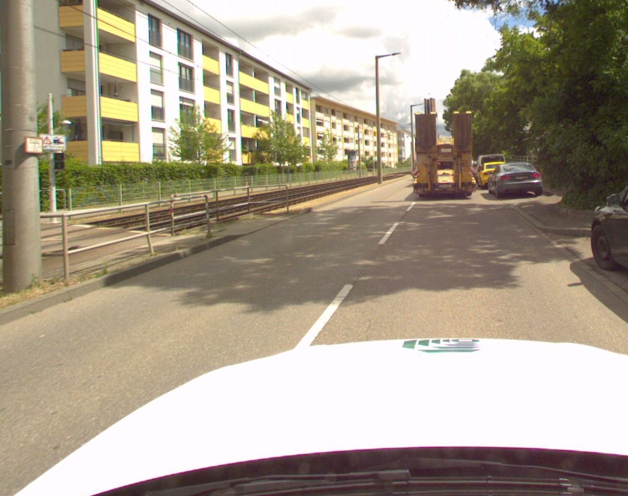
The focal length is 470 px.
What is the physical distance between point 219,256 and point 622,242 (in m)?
6.40

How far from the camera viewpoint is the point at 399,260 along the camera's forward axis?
740 centimetres

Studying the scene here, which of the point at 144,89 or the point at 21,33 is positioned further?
the point at 144,89

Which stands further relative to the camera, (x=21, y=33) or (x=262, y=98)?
(x=262, y=98)

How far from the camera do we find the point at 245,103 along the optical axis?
51.6 m

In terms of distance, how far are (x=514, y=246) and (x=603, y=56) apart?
15.6 ft

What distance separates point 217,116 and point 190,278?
4185cm

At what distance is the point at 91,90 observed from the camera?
104ft

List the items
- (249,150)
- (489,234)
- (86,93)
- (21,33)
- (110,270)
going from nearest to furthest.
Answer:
(21,33), (110,270), (489,234), (86,93), (249,150)

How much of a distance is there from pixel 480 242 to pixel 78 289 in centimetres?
602

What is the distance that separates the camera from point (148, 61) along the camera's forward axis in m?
36.7

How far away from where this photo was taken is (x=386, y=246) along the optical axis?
8.63 metres

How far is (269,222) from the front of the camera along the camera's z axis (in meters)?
13.1

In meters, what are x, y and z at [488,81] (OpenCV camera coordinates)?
(14.42, -13.60, 36.31)

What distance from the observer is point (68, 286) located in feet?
22.2

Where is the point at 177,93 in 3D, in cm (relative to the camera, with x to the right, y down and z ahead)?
(-1042, -1220, 3982)

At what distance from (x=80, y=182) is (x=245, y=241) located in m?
19.5

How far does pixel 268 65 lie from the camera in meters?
55.6

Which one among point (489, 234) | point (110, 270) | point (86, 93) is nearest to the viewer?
point (110, 270)

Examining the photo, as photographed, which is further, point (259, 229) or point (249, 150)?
point (249, 150)

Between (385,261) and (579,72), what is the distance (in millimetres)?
7156

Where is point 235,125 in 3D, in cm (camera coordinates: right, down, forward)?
(-750, -1207, 4921)

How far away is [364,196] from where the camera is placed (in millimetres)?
21773
